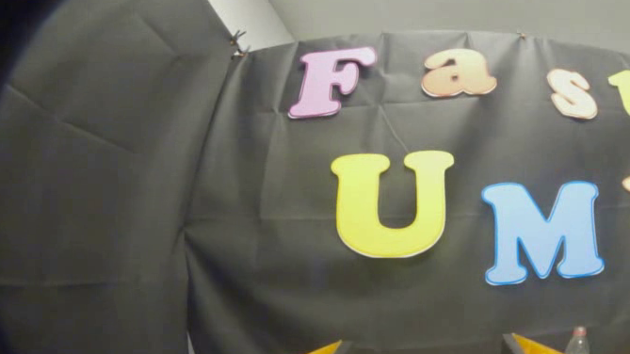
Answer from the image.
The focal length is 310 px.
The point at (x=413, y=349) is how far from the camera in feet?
2 ft or so.
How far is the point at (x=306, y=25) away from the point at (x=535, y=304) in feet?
It's about 9 ft.
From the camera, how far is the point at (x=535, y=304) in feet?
2 ft from the camera.
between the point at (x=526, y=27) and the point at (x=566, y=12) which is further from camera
The point at (x=526, y=27) is farther.
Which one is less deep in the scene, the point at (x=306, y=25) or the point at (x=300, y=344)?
Should be the point at (x=300, y=344).
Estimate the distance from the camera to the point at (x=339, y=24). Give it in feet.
It's 8 ft away.
